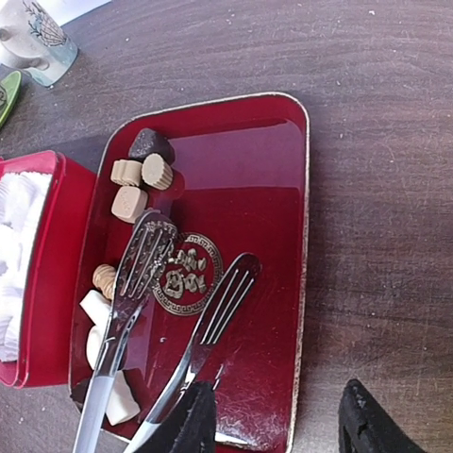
Operator: would 8 cm of forward travel leave the gripper short of the red box located at x=42, y=363
Reply YES or NO.
Robot: NO
Operator: Which way is the red box located at x=42, y=363 from the fingertips, left or right, and how far? Answer in cm. No need to be exact. Answer in a sentence.
Robot: Measured left/right from the fingertips, the red box located at x=42, y=363 sits 16 cm left.
Operator: up or down in the picture so the gripper points at the glossy red tray located at x=235, y=200
Answer in a sentence.
Robot: To aim directly at the glossy red tray located at x=235, y=200, the end effector must shift, in its own camera frame, up.
Operator: how much further forward from fingertips to the glossy red tray located at x=235, y=200
Answer in cm. No need to be exact. Answer in a sentence.
Robot: Measured along the approach axis, the fingertips are short of the glossy red tray located at x=235, y=200 by 13 cm.
